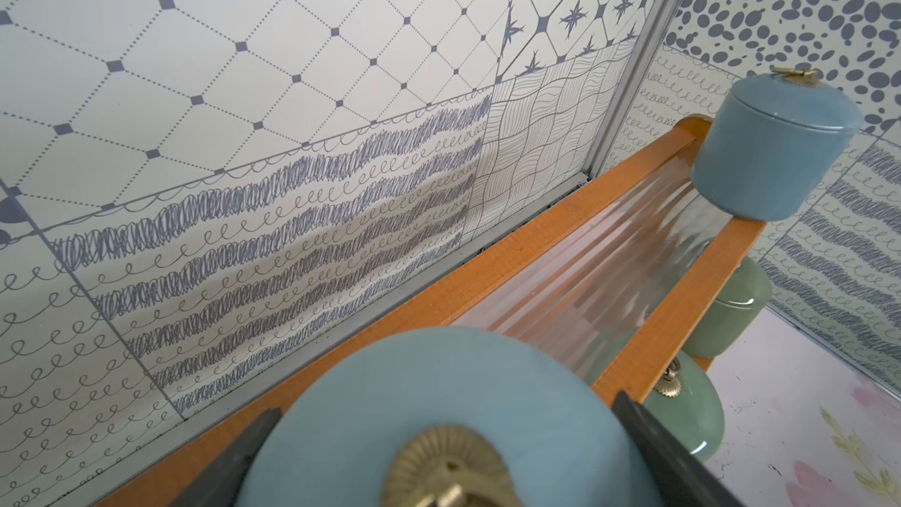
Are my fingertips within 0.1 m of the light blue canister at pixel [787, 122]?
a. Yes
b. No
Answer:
b
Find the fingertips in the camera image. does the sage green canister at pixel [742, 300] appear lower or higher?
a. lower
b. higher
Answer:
b
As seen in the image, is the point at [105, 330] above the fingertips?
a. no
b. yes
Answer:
b
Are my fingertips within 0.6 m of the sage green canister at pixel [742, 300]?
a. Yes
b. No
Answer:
a
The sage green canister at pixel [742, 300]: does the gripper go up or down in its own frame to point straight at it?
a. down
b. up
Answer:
a
